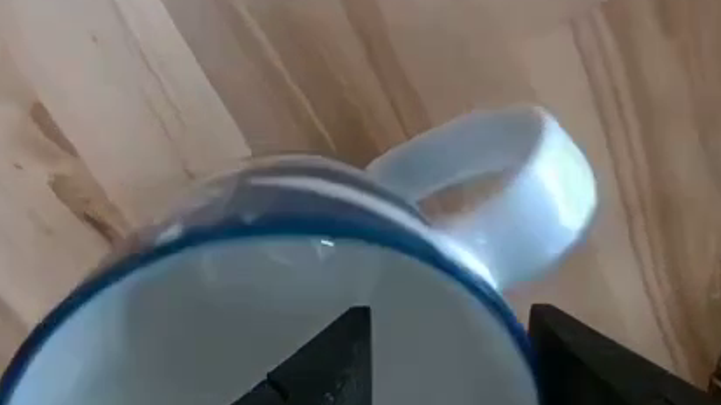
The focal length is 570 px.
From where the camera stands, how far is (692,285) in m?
0.206

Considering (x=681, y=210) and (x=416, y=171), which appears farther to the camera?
(x=681, y=210)

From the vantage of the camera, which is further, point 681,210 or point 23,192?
point 681,210

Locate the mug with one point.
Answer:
(269,337)

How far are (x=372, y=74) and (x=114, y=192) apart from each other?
0.086 meters

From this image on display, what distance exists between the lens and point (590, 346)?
0.082 m

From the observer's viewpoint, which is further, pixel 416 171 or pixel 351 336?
pixel 416 171

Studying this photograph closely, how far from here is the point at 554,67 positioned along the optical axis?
0.588 ft

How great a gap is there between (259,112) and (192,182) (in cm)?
3.0

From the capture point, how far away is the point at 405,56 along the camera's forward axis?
0.175 meters

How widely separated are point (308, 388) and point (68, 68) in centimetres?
13.6

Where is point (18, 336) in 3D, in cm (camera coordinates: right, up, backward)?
(-10.9, -4.3, -18.6)

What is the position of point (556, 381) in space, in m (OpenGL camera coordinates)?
(0.031, -0.028, -0.086)

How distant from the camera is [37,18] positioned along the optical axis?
16.3 centimetres

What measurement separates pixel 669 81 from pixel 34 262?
0.695ft

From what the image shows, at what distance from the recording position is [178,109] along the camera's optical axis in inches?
6.79

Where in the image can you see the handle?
[505,189]

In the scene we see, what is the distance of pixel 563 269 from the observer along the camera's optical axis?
0.199 m

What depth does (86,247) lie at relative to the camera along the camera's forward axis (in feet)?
0.592
